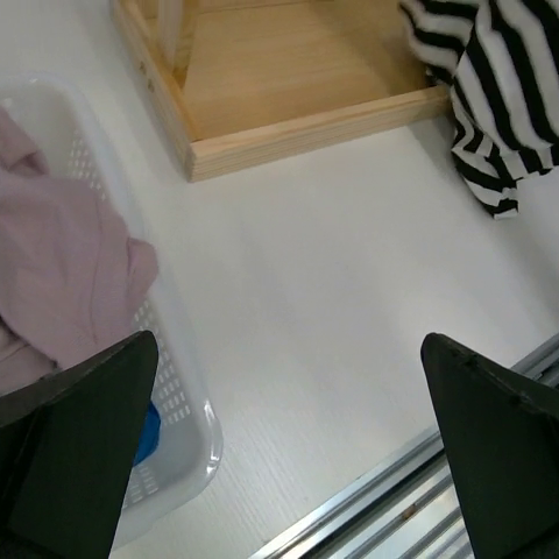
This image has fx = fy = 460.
How far ahead of the fingertips is the white plastic basket located at 52,111, measured along the gripper's pointing direction in cm? A rough figure will do.
=> 26cm
How much space is there between your fingertips and the pink garment located at 39,278 in cm? A rough figure will do.
=> 19cm
Which direction and how far sideways to align the fingertips with the white plastic basket located at 52,111 in cm? A rough figure will do.
=> 20cm to the left
